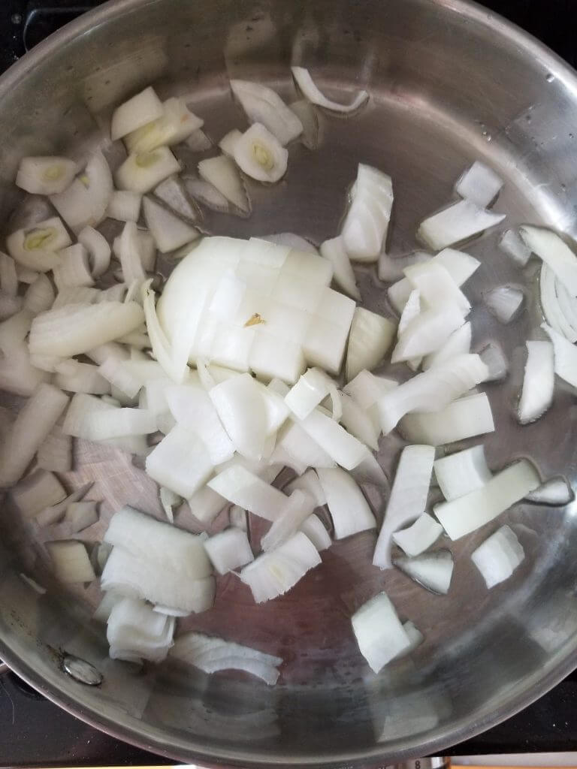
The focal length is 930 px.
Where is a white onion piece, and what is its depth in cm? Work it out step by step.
Pixel: (405, 498)
Edge pixels: (379, 567), (424, 447)
Apparent size = √((424 − 379)² + (567 − 447)²) = 128 px
Physical size ≈ 5.0 cm
Depth = focal length × physical size ÷ apparent size = 930 × 5.0 ÷ 128 = 36.3 cm
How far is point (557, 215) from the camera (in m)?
0.40
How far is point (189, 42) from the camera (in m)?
0.37
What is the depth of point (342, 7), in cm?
37.0
